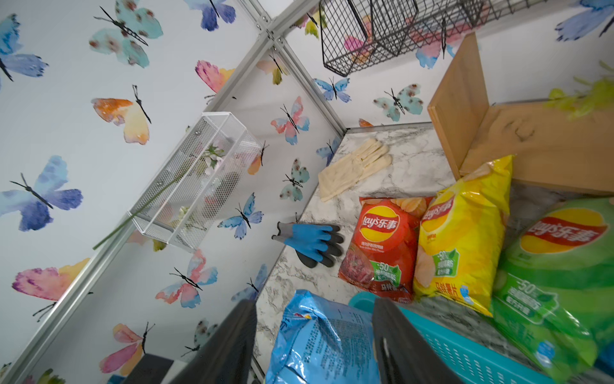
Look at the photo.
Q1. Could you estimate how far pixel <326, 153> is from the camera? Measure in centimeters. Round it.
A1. 84 cm.

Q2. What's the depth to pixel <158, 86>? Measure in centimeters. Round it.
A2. 51 cm.

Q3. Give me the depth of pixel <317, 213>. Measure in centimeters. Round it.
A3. 67 cm.

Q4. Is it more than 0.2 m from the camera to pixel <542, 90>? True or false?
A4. True.

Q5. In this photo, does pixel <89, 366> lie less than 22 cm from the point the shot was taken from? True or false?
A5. False.

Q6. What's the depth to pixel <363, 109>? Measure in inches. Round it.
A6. 28 in.

